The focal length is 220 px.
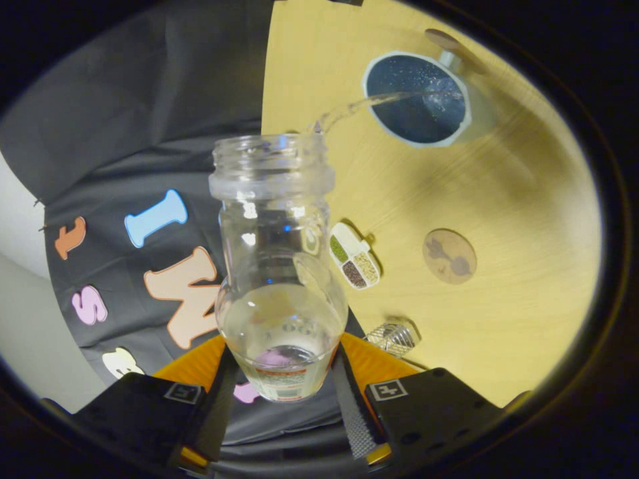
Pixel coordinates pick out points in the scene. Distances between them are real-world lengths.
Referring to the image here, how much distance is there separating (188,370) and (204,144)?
3.345 feet

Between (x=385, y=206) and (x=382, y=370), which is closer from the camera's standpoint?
(x=382, y=370)

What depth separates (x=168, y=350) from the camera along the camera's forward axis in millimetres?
565

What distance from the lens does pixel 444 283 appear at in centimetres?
28.6

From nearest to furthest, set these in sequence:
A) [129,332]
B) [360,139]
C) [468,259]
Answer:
1. [468,259]
2. [360,139]
3. [129,332]

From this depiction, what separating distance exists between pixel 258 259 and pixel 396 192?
0.926 ft

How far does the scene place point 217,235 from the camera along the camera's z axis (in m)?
0.708

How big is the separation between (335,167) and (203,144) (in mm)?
746

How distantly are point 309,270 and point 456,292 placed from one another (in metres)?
0.289

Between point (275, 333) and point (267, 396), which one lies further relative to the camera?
point (267, 396)

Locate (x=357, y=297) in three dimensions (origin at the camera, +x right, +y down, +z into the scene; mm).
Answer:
(102, 173, 550)

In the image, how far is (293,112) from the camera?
410mm

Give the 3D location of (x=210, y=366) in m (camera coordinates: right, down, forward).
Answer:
(-0.050, 0.071, 0.079)

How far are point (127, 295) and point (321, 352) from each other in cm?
91.7

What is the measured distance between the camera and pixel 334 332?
89 mm

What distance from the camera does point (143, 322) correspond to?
571 millimetres

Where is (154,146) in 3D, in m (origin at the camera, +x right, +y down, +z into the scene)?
(-0.757, -0.532, 0.722)

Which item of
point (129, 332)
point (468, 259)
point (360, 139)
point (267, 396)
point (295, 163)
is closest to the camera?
point (295, 163)

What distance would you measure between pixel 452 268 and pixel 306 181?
11.16 inches

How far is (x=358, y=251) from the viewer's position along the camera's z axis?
44.0 cm

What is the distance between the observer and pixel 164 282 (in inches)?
24.68

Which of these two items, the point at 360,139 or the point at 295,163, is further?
the point at 360,139

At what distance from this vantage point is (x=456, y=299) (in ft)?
0.887
